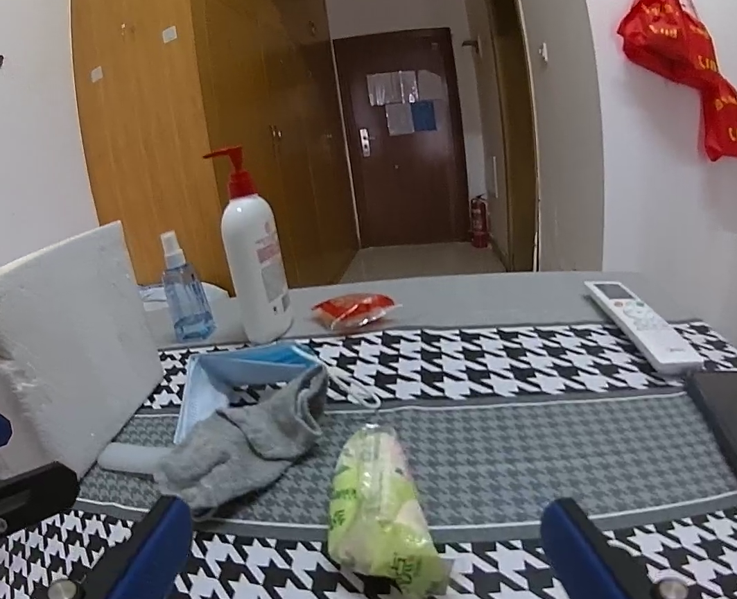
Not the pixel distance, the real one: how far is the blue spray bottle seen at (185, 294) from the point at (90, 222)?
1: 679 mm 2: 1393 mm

2

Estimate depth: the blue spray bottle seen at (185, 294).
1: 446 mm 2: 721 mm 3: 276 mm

1

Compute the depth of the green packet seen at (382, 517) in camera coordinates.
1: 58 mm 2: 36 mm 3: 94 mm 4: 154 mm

4

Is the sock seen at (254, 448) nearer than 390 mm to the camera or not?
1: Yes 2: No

1

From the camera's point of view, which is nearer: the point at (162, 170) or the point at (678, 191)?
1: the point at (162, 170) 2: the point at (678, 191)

2

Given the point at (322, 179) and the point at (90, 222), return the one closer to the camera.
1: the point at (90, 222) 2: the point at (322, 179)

1

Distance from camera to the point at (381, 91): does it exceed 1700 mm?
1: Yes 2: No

1

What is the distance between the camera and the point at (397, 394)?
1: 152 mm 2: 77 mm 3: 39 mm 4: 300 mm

4

